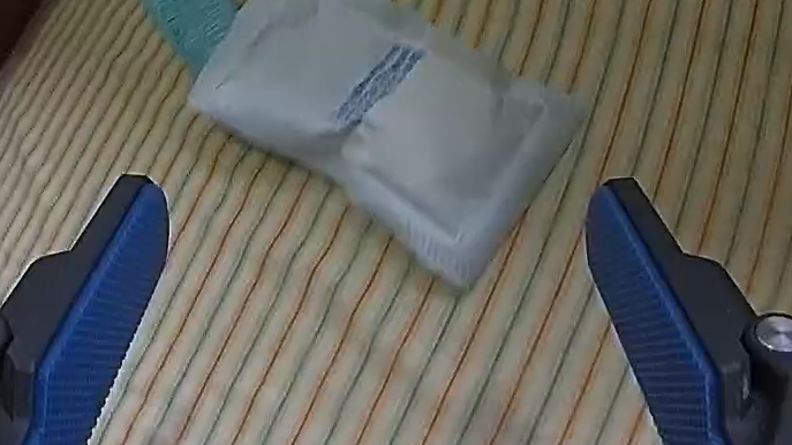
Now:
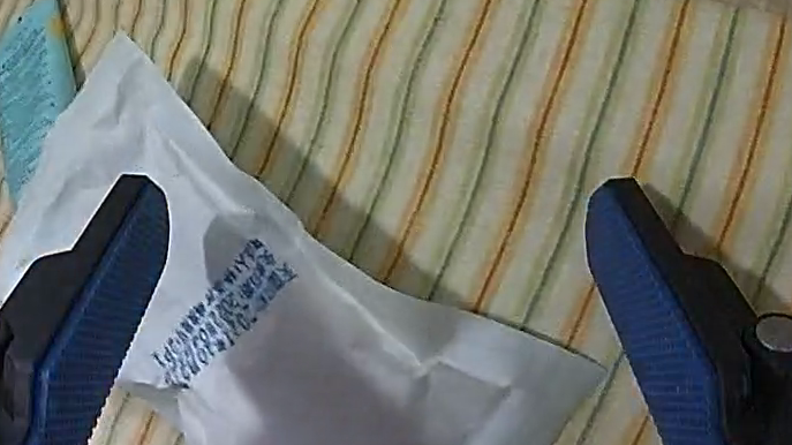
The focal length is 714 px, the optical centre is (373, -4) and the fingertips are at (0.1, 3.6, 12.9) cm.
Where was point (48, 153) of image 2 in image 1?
[241, 17]
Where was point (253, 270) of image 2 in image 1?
[398, 49]
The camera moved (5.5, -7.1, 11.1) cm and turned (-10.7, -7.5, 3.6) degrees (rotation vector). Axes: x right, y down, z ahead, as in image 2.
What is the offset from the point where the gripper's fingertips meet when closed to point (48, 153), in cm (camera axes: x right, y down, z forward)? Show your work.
Same point in image 1: (241, 17)
Lens distortion: too large to triangulate
Depth by eye ~ 14.0 cm
Right of the camera ~ -7.0 cm
Down from the camera ~ 3.4 cm
From the fingertips = (right, down, depth) - fingertips = (-7.0, 3.4, 14.0) - (0.1, 3.6, 12.9) = (-7.1, -0.2, 1.1) cm
Between the fingers? no
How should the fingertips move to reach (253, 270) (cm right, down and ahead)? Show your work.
Same point in image 1: (398, 49)
Lens distortion: large, but it has little effect on this depth
Corrected for the turn = (398, 49) rotated by (10.7, 7.5, -3.6) degrees = (492, -90)
Disparity in y = -90 - 270 = -360 px
Pixels from centre = -90 - (-4) = -86 px
Depth = (focal length * move down - pixels from centre * move ahead) / disparity = (714 * (-7.1) - (-86) * 11.1) / (-360) = (-5069.4 - (-954.6)) / (-360) = -4114.8 / (-360) = 11.4 cm
Right of the camera ~ -2.0 cm
Down from the camera ~ 4.7 cm
From the fingertips = (right, down, depth) - fingertips = (-2.0, 4.7, 11.4) - (0.1, 3.6, 12.9) = (-2.1, 1.1, -1.5) cm
Between the fingers? maybe
